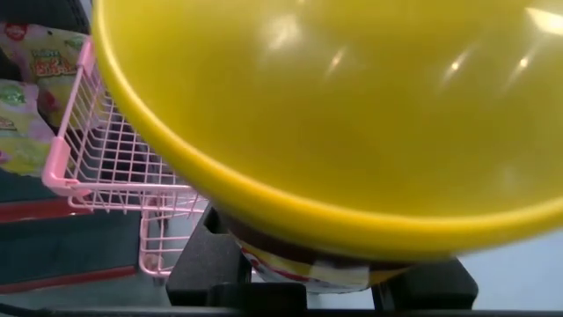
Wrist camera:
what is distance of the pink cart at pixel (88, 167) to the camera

Its depth is about 18.9 in.

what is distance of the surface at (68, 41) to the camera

Its depth is about 21.3 in.

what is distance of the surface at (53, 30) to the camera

Its depth is about 21.1 in.

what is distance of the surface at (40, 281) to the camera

Its depth is about 32.7 in.

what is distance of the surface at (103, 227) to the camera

Its depth is about 36.0 in.

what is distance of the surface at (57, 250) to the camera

Its depth is about 34.0 in.

